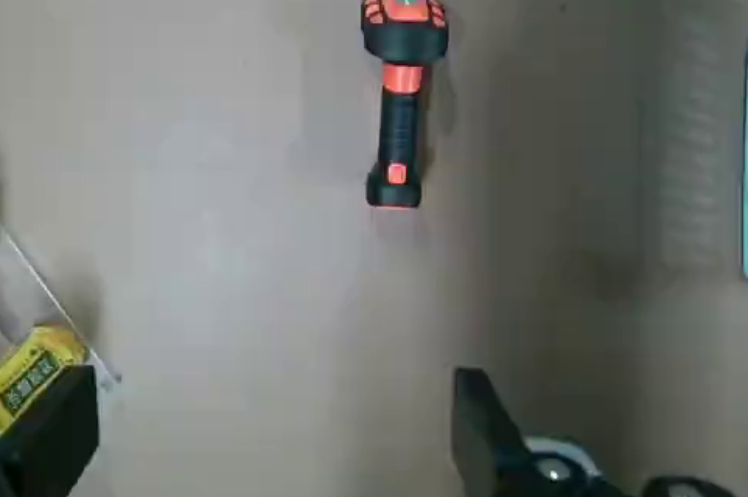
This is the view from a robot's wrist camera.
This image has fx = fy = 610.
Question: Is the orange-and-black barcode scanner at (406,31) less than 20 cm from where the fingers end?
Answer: no

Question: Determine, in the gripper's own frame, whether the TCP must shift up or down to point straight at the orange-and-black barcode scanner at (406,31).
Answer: up

